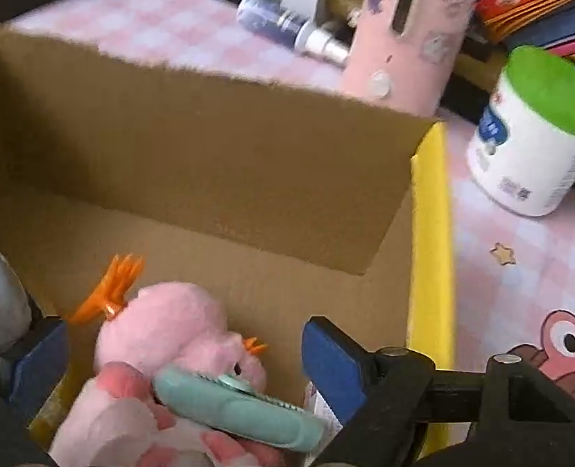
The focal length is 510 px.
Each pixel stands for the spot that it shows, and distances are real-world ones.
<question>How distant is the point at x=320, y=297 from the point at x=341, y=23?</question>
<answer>0.297 m.</answer>
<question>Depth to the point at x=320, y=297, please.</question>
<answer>0.290 m.</answer>
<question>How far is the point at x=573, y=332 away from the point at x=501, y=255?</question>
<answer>0.077 m.</answer>
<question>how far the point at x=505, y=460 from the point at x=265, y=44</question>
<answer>0.443 m.</answer>
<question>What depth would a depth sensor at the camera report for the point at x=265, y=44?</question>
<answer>0.453 m.</answer>
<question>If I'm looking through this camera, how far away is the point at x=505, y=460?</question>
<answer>0.062 m.</answer>
